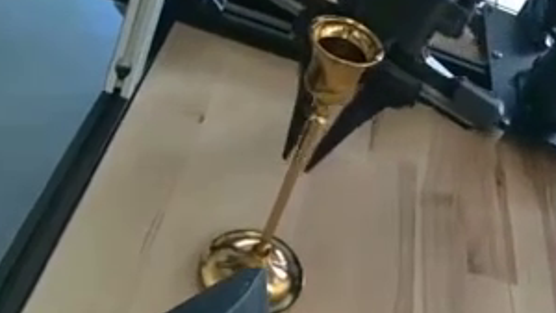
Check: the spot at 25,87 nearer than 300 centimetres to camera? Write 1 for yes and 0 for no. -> 1
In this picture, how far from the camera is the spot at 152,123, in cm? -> 47.2 centimetres
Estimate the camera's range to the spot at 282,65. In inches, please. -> 21.9 inches
